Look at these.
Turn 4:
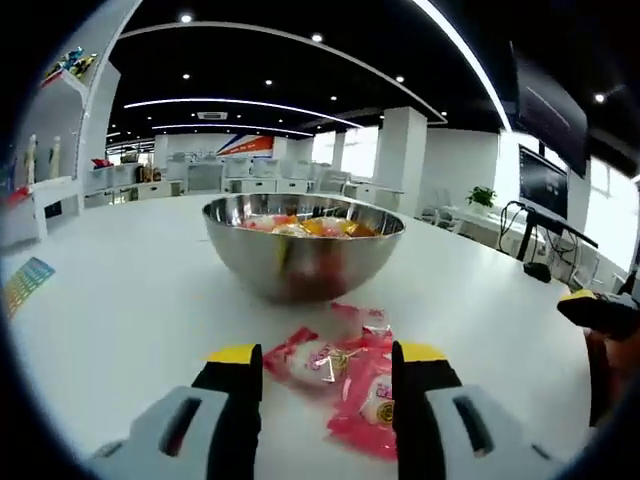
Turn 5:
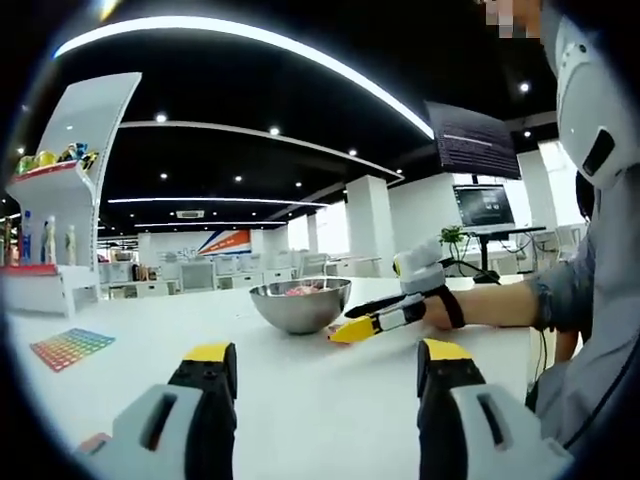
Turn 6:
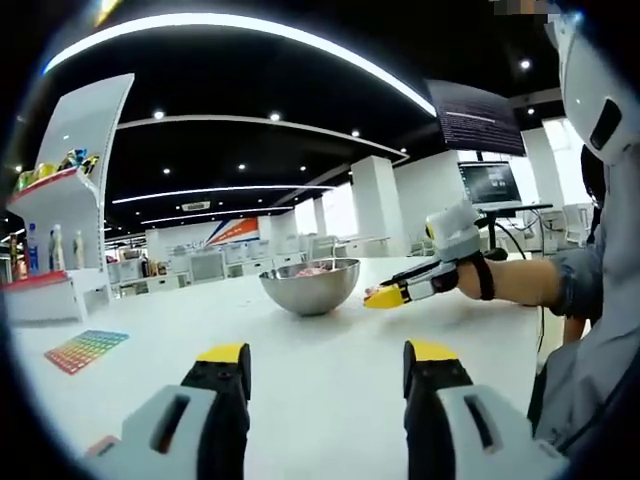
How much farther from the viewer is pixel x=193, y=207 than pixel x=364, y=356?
My estimate is 5126 millimetres.
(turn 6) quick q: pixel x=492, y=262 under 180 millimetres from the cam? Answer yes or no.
No.
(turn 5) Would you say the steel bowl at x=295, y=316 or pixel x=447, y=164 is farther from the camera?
pixel x=447, y=164
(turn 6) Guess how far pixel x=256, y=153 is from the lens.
The camera is 3852 millimetres from pixel x=256, y=153.
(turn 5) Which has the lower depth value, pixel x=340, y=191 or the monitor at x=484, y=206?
It's the monitor at x=484, y=206.
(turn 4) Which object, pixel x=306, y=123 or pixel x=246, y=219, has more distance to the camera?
That's pixel x=306, y=123.
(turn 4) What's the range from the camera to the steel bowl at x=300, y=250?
That's 124 millimetres.
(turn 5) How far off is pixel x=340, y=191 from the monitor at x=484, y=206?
Looks like 5211 millimetres.
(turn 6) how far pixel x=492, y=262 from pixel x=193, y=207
They're about 6746 millimetres apart.
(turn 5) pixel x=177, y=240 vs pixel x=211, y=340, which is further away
I think pixel x=177, y=240.
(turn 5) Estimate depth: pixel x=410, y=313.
The camera is 252 millimetres from pixel x=410, y=313.
